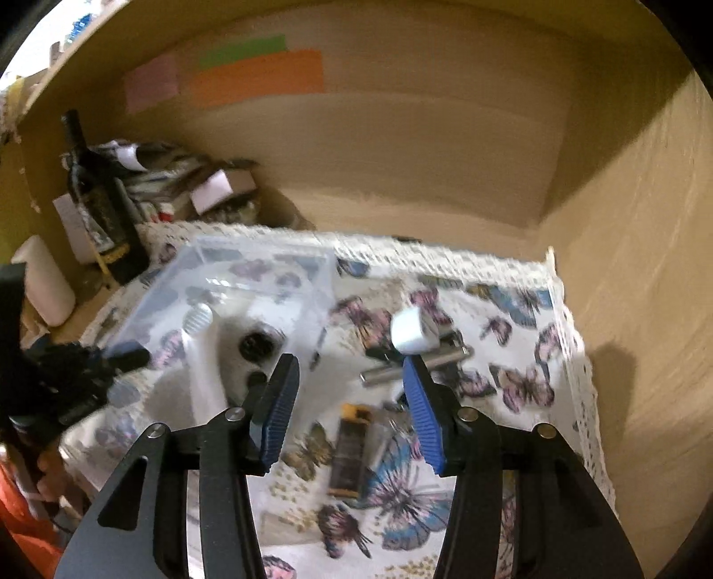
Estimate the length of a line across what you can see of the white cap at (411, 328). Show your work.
Real size ≈ 4.4 cm
Endpoints: (400, 310), (426, 352)
Apparent size = √((426 - 400)² + (352 - 310)²) = 49 px
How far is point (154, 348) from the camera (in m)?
0.240
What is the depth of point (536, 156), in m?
0.262
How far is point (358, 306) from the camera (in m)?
0.290
